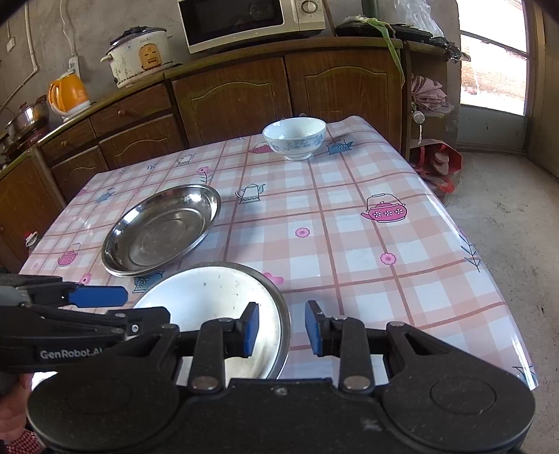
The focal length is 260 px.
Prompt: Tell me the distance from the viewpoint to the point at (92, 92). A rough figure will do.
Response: approximately 1.04 meters

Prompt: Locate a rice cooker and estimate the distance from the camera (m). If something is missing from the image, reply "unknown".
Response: (139, 55), 0.71 meters

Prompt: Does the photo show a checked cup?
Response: no

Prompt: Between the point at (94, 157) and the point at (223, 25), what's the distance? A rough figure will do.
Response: approximately 0.73 meters

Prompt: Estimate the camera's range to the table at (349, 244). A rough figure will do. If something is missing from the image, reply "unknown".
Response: approximately 0.32 meters

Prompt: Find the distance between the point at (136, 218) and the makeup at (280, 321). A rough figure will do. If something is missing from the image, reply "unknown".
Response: unknown

